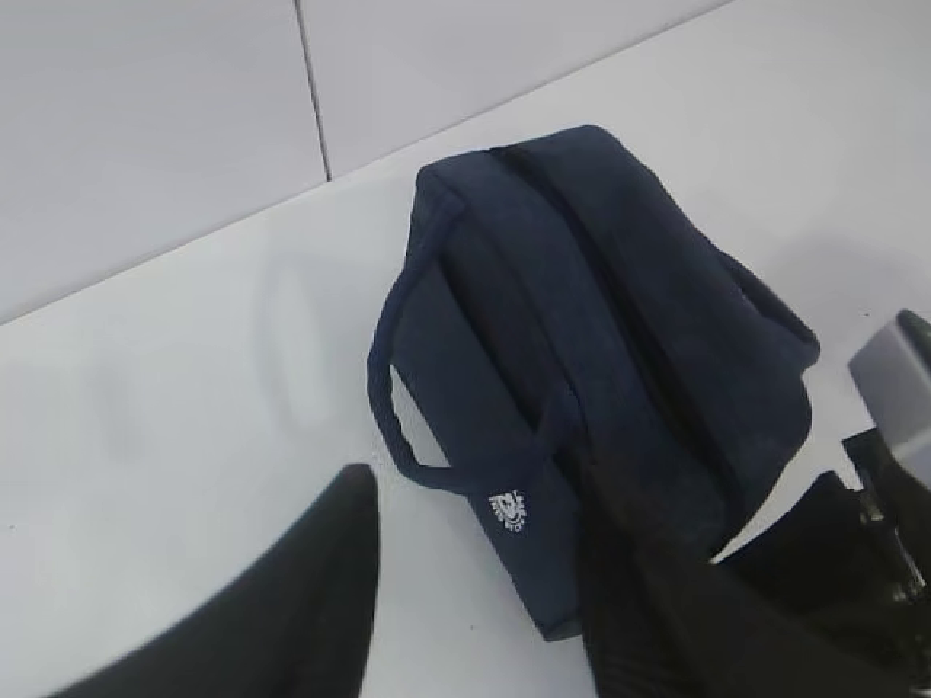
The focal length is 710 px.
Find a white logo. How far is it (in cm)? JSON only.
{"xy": [509, 508], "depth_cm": 34.1}
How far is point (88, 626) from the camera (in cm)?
39.7
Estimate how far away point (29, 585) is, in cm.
40.7
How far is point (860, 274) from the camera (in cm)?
55.7
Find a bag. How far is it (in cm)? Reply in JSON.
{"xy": [568, 330], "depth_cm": 30.7}
